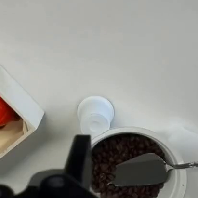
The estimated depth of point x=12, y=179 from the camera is twenty-one inches.
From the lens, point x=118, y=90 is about nineteen inches away.
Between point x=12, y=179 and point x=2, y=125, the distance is three inches.
